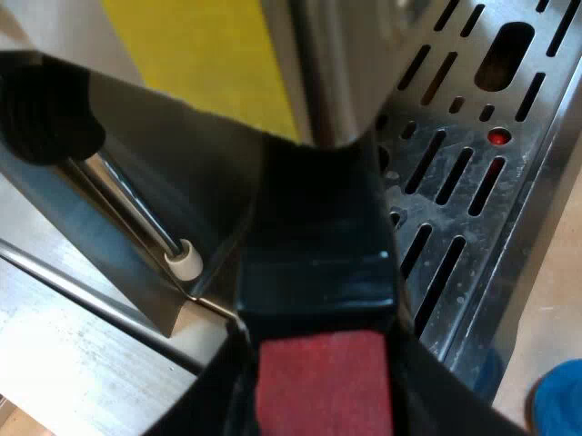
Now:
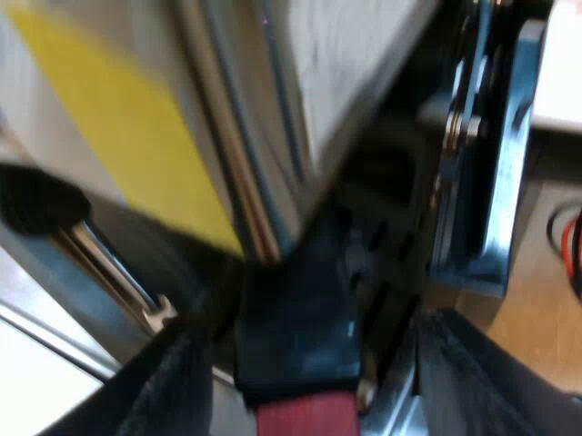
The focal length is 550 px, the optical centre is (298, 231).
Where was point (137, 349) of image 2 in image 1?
[160, 298]
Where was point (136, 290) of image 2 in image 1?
[159, 234]
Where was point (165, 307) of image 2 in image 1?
[188, 252]
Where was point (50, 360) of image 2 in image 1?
[69, 311]
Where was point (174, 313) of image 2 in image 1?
[197, 259]
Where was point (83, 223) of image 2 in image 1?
[97, 155]
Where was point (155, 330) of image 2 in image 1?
[179, 276]
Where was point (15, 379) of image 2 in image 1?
[33, 331]
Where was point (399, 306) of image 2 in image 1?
[441, 251]
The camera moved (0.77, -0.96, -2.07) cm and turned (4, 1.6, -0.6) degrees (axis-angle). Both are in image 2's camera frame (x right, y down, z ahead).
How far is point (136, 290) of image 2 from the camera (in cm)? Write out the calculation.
In image 1: (159, 234)
Lens distortion: small
Without the rotation = (159, 234) rotated by (-4, -1.6, 0.6) degrees = (142, 271)
Parallax in y = 271 - 290 = -19 px
Pixels from centre = 271 - 231 = 40 px
Depth = (focal length * move down - pixels from centre * move ahead) / parallax = (550 * (-0.96) - 40 * (-2.07)) / (-19) = (-528 - (-82.8)) / (-19) = -445.2 / (-19) = 23.4 cm
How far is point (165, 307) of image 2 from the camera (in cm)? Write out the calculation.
In image 1: (188, 252)
Lens distortion: small
Without the rotation = (188, 252) rotated by (-4, -1.6, 0.6) degrees = (171, 290)
Parallax in y = 290 - 307 = -17 px
Pixels from centre = 290 - 231 = 59 px
Depth = (focal length * move down - pixels from centre * move ahead) / parallax = (550 * (-0.96) - 59 * (-2.07)) / (-17) = (-528 - (-122.13)) / (-17) = -405.87 / (-17) = 23.9 cm
